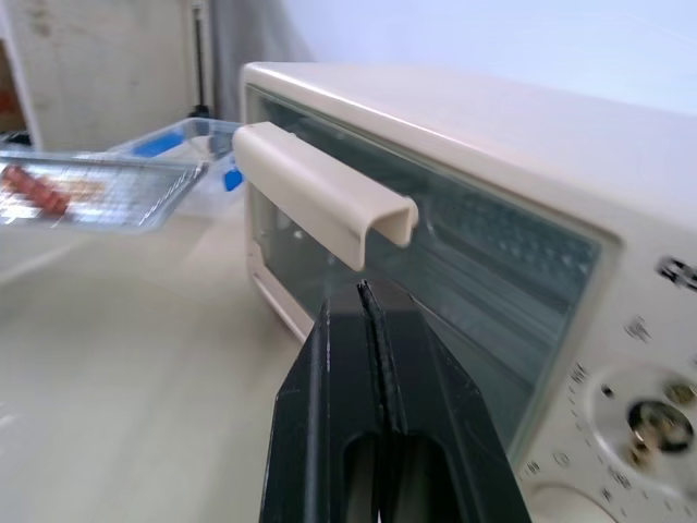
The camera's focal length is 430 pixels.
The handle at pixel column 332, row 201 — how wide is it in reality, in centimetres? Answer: That'd be about 3.4 centimetres.
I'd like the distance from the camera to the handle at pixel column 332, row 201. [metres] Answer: The depth is 0.174 metres.
